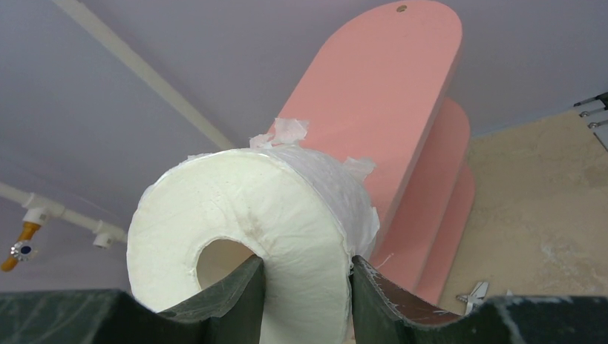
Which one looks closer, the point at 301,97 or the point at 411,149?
the point at 411,149

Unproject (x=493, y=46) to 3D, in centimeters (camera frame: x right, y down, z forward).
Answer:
(30.5, -20.3, 50.9)

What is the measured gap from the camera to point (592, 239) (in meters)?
0.48

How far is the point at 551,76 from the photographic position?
0.56 meters

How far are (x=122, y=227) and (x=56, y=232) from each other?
0.15 metres

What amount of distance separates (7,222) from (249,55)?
639 mm

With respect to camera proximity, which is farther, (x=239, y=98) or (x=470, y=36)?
(x=239, y=98)

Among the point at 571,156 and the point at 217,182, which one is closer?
the point at 217,182

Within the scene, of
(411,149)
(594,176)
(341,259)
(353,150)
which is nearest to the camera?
(341,259)

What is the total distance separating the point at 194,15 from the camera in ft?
1.49

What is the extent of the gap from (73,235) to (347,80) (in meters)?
0.80

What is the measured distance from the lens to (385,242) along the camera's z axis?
42.4cm

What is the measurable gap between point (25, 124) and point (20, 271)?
1.034 ft

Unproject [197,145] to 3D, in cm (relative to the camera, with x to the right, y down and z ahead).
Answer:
(-22.1, -5.4, 67.5)

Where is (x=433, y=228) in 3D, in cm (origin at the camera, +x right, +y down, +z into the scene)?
(16.7, 7.3, 40.7)

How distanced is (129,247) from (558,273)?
58.9 centimetres

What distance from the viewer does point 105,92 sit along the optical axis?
0.56 meters

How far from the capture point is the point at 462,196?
58.1 centimetres

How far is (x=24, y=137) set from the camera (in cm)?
65.6

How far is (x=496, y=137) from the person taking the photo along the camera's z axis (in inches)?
25.15

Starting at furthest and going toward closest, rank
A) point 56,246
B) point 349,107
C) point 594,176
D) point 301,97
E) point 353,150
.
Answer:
point 56,246 > point 594,176 > point 301,97 > point 349,107 > point 353,150

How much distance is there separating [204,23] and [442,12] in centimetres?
31.6

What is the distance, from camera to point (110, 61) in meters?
0.51
